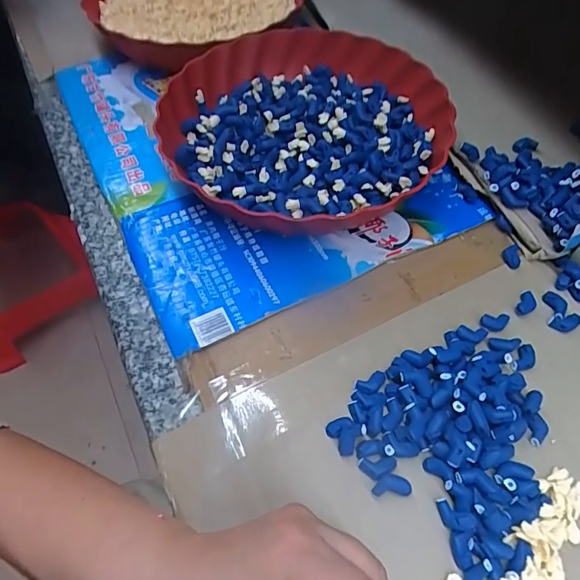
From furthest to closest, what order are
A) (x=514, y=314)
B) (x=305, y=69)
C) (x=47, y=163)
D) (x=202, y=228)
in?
(x=47, y=163) → (x=305, y=69) → (x=202, y=228) → (x=514, y=314)

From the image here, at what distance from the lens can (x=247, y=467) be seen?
279mm

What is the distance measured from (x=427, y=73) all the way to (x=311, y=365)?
11.50 inches

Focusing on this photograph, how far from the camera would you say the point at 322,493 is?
0.878 ft

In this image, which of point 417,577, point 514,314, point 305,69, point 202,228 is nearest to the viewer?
point 417,577

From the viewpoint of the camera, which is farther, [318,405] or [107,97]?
[107,97]

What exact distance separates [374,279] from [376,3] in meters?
0.515

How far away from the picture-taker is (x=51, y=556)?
0.224 m

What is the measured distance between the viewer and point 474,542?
0.247 m

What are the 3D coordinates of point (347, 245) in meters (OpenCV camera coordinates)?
(0.046, -0.036, 0.370)

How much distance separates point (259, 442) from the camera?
28.7 cm

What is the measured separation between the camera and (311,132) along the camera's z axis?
39.9 cm

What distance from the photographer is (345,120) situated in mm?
397

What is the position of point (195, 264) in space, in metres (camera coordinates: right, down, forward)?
(-0.074, -0.020, 0.360)

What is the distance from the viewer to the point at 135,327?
1.111 feet

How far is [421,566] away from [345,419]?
8.6 cm

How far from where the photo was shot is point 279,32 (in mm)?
484

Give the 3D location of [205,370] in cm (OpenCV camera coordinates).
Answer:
(-5.8, 5.5, 31.6)

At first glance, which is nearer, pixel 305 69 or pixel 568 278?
pixel 568 278

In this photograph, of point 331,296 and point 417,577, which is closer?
point 417,577

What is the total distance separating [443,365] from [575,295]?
125mm

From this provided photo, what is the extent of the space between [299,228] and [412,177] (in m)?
0.106

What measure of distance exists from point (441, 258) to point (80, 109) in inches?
16.31
